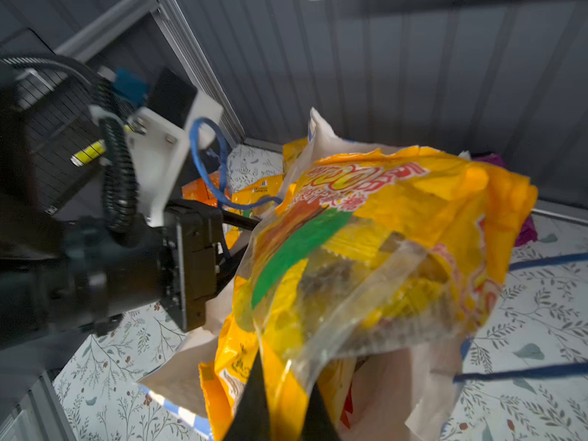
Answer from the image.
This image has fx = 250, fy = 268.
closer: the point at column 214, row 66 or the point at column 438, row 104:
the point at column 438, row 104
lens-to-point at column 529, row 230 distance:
36.5 cm
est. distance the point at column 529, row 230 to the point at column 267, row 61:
52.7 cm
